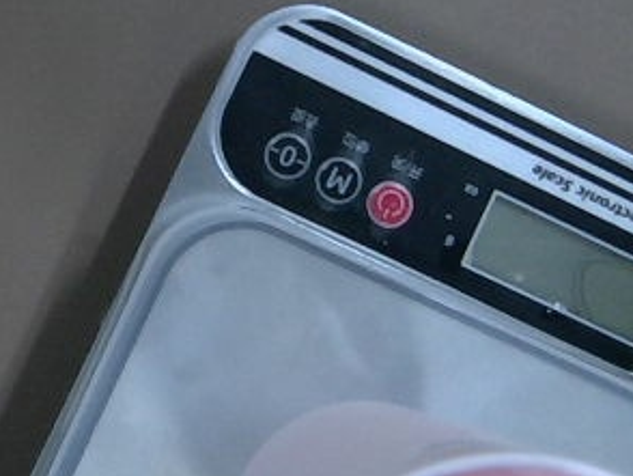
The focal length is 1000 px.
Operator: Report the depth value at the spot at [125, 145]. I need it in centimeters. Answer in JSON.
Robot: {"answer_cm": 26.3}
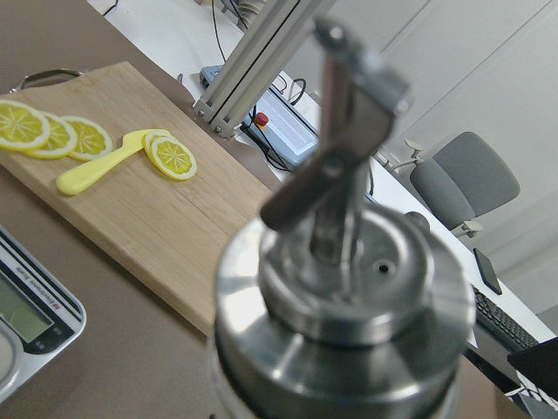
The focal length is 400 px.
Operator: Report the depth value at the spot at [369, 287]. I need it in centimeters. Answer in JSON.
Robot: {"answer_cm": 12.3}
